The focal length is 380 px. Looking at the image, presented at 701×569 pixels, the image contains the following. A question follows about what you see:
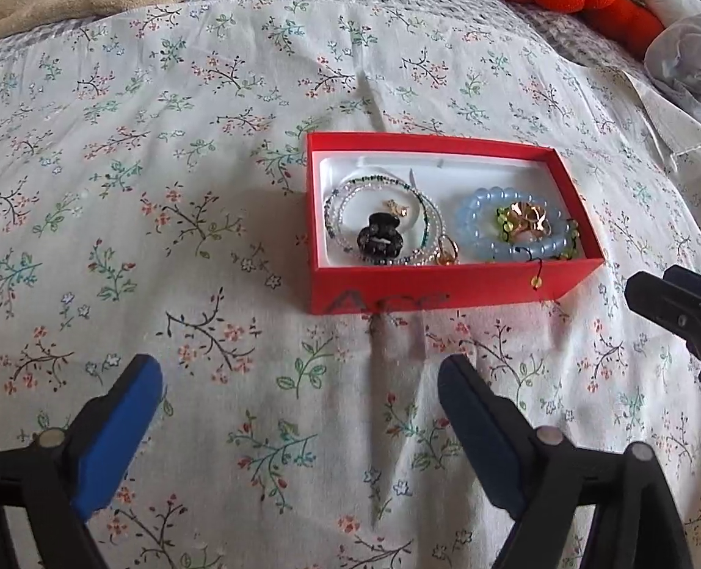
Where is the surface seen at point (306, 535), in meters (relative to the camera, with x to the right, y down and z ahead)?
(-0.017, 0.127, 0.157)

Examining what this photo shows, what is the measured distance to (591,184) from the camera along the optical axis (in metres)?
0.299

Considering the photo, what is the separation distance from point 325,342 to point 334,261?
1.96 inches

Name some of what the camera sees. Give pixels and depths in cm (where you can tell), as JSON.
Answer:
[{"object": "floral bedspread", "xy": [190, 168], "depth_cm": 25.1}, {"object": "thin beaded strands", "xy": [344, 193]}, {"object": "red jewelry box", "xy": [441, 290], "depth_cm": 19.9}]

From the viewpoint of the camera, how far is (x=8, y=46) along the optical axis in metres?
0.288

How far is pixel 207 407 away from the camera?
18.0 cm

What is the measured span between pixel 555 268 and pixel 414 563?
0.175m

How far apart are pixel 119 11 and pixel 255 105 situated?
0.227 metres

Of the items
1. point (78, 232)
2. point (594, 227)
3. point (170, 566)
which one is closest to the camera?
point (170, 566)

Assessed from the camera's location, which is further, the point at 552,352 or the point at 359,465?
the point at 552,352

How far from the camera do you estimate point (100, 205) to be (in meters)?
0.222

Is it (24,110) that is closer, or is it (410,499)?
(410,499)

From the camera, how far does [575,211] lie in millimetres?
214

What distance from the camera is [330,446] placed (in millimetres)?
184

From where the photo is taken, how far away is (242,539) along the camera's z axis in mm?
150

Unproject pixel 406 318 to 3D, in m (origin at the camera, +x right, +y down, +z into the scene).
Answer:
(0.034, 0.020, 0.223)

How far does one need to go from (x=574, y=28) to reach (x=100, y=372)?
876mm

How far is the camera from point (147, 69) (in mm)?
315
